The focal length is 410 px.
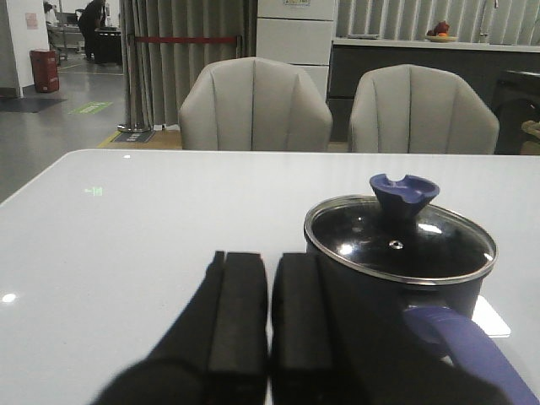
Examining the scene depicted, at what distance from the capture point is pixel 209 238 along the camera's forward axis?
54.9 cm

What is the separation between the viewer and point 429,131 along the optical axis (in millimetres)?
1309

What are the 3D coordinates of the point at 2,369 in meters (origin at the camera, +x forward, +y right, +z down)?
(0.332, -0.213, 0.146)

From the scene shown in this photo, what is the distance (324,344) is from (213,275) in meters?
0.034

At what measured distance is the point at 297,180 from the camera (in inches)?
30.12

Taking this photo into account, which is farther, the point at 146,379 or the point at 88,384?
the point at 88,384

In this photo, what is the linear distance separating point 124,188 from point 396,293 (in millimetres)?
507

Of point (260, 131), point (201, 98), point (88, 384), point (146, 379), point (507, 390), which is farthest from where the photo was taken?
point (260, 131)

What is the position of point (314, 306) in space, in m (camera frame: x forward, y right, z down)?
(0.096, 0.010, 0.028)

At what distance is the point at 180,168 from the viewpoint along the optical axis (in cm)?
79.9

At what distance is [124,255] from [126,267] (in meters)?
0.027

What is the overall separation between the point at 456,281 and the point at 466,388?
0.910 feet

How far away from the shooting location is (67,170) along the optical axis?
753 mm

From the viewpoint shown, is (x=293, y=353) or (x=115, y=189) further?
(x=115, y=189)

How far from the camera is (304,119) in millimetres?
1222

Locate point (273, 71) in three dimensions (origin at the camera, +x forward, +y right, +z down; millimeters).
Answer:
(1260, 10, -346)

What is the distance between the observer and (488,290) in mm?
466

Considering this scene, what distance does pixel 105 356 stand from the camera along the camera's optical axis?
1.152ft

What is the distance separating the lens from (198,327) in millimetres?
83

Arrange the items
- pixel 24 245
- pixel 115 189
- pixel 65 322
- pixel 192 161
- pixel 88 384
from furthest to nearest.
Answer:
pixel 192 161, pixel 115 189, pixel 24 245, pixel 65 322, pixel 88 384

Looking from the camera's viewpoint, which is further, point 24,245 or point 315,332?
point 24,245

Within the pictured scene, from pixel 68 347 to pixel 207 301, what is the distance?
32.9 cm

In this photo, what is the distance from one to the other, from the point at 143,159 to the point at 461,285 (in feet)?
2.159
